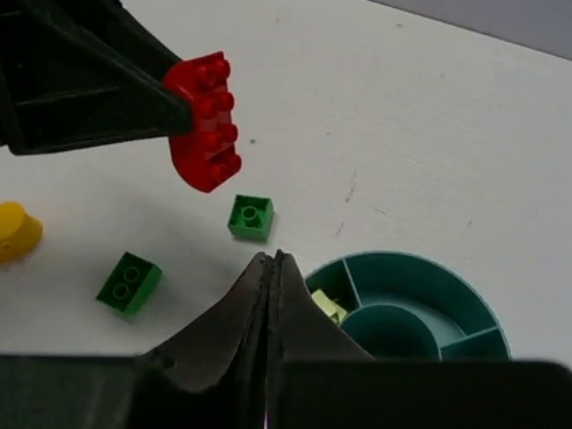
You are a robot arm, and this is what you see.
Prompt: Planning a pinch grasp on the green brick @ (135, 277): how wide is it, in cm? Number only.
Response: 3.8

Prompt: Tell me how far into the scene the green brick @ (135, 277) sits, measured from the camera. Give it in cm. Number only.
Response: 45.3

